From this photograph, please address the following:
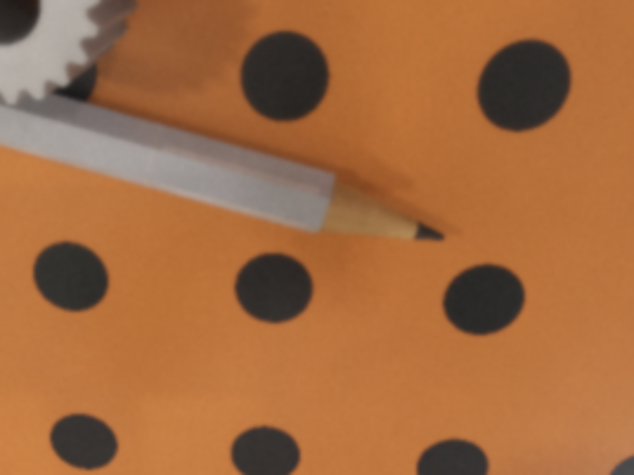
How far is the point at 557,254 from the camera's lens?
0.122m

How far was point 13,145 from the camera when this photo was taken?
108mm

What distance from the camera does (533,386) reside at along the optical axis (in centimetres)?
13.1

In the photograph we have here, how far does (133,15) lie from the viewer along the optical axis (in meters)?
0.108

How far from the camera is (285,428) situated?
133mm

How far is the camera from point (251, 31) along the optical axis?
11.0cm

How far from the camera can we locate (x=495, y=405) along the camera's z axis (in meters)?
0.132

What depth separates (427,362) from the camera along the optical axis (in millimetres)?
129
